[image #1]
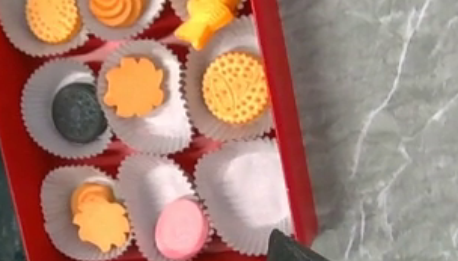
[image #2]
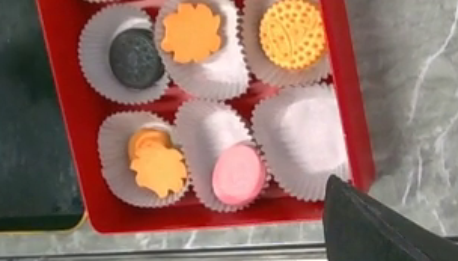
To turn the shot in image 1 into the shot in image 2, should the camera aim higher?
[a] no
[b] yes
a
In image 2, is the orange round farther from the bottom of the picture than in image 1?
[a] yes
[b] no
a
